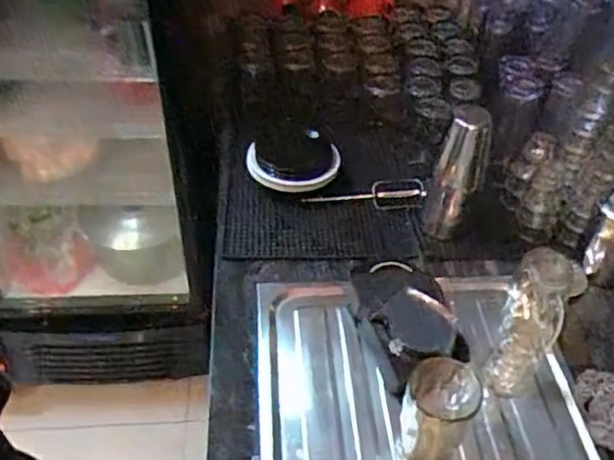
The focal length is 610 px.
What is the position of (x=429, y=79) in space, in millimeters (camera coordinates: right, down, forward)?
(214, -264, 1050)

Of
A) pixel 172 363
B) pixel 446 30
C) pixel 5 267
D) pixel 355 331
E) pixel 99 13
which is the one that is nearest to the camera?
pixel 355 331

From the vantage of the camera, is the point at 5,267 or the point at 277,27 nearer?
the point at 277,27

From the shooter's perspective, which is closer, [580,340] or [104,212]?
[580,340]

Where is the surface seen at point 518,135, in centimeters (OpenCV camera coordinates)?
(36.2, -16.1, 102.1)

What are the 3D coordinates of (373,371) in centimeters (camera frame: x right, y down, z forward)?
(8.7, 18.4, 78.6)

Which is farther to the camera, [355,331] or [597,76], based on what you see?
[597,76]

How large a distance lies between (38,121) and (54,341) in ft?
1.963

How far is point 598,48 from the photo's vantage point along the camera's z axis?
92.3 centimetres

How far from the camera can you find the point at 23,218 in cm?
142.7

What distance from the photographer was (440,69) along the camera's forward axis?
42.50 inches

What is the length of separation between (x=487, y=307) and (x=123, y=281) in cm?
96.2

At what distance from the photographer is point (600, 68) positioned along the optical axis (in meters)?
0.894

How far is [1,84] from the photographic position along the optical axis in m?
1.111

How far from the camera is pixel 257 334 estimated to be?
0.799 meters

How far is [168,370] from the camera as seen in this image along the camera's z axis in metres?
1.642

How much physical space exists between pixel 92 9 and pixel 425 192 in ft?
2.096

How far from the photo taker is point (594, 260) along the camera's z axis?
883 mm

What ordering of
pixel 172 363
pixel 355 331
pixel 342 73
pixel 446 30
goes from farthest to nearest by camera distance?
pixel 172 363, pixel 446 30, pixel 342 73, pixel 355 331

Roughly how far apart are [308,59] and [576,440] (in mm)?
805

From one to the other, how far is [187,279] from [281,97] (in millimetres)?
556

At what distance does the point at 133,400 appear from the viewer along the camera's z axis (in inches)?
66.11

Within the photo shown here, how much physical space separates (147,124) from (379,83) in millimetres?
445
